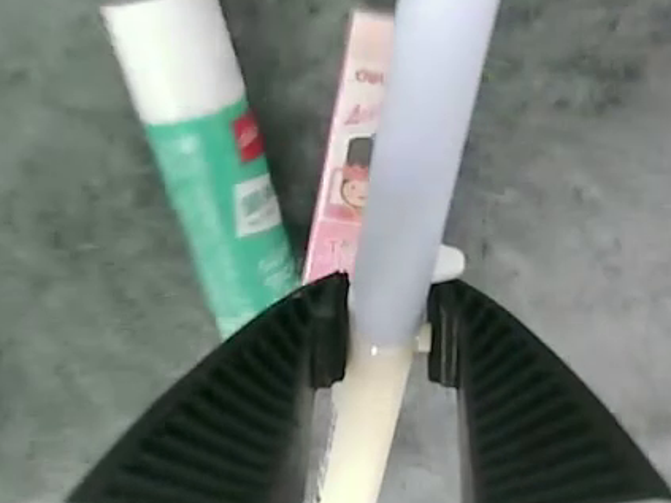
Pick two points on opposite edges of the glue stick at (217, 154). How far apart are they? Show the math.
Physical size ≈ 1.9 cm
Opposite edges: (161, 173), (260, 140)
Size in the image = √((260 - 161)² + (173 - 140)²) = 104 px
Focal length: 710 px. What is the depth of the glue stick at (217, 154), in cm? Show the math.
Depth = focal length × physical size / size in the image = 710 × 1.9 / 104 = 13.0 cm
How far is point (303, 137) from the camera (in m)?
0.155
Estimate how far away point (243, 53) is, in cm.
14.7
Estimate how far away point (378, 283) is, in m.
0.119
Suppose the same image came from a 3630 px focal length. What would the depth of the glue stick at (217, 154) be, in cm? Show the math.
Depth = focal length × physical size / size in the image = 3630 × 1.9 / 104 = 66.3 cm
